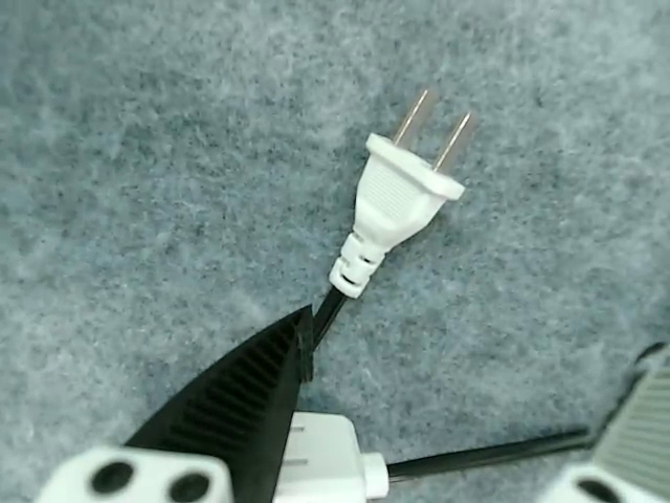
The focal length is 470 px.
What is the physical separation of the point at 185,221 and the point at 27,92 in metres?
0.050

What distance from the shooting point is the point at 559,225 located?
0.124 meters

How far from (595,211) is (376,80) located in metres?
0.065

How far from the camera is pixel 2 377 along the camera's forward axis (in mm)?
138

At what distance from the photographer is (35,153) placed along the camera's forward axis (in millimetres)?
123

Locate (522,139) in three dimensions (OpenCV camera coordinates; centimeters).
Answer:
(4.7, -2.8, 11.9)

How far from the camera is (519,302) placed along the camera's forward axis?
0.129m

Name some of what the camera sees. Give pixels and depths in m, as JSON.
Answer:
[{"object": "white outlet socket", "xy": [326, 473], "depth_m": 0.116}, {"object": "white two-prong plug", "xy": [398, 193], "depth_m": 0.109}]

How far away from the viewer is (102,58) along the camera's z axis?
11.7 cm

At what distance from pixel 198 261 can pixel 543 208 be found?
0.303 ft

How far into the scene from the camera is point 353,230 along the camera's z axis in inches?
4.93

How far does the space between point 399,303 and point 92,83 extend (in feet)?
0.318

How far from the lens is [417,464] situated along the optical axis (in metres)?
0.136

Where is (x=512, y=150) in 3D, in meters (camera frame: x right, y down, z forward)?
(0.045, -0.025, 0.119)

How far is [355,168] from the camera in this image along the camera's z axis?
12.2 centimetres

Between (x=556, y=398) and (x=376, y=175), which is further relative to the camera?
(x=556, y=398)
